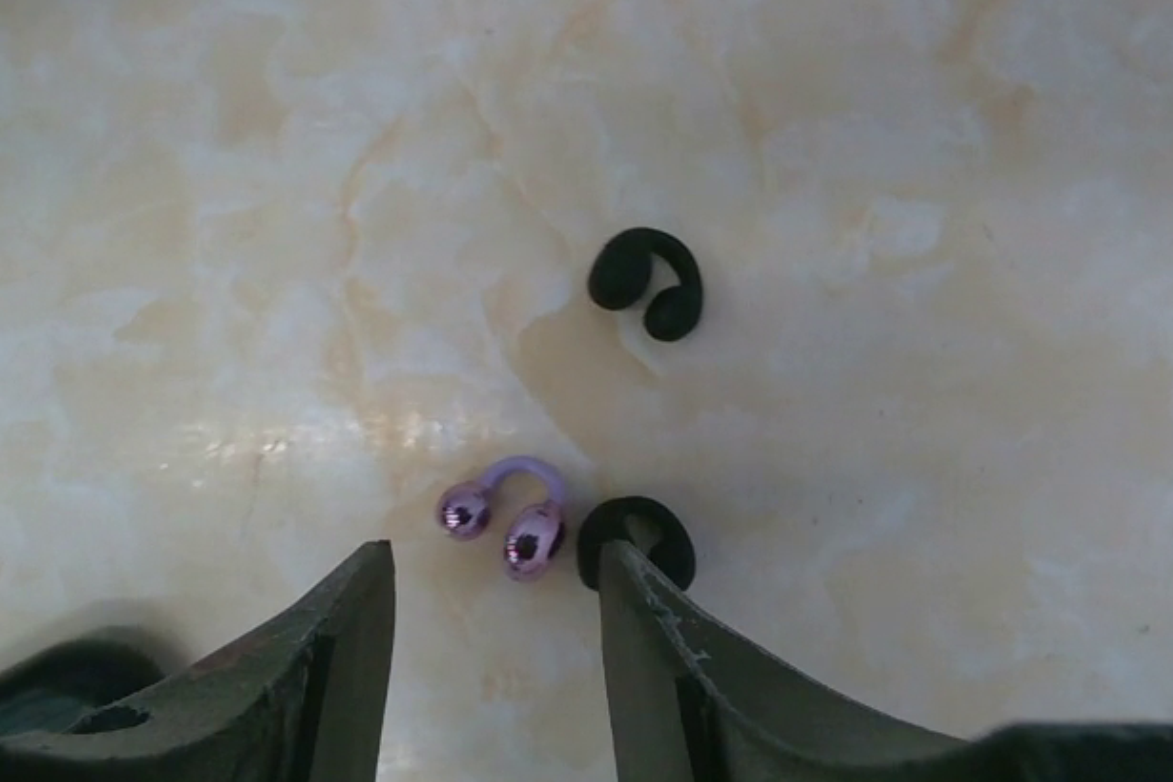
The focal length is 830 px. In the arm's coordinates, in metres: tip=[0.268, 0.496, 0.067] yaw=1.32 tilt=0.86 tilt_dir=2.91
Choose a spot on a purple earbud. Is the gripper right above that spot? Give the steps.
Purple earbud: at (535, 542)
Going straight down, the gripper lands at: (501, 535)
Gap right in the image ≈ 0.007 m
Gap up in the image ≈ -0.001 m
Image right, in the arm's axes = (cos(yaw), sin(yaw)) = (cos(1.32), sin(1.32)) = (0.248, 0.969)
Image up, in the arm's axes = (-sin(yaw), cos(yaw)) = (-0.969, 0.248)
Move = gap right × image right + gap up × image up = 0.007 × (0.248, 0.969) + (-0.001) × (-0.969, 0.248) = (0.003, 0.007) m
New position = tip + move = (0.268, 0.496) + (0.003, 0.007) = (0.271, 0.503) m
Length of the move = √(0.003² + 0.007²) = 0.008 m
Lined up (within 0.02 m)? 0.008 < 0.02, so yes
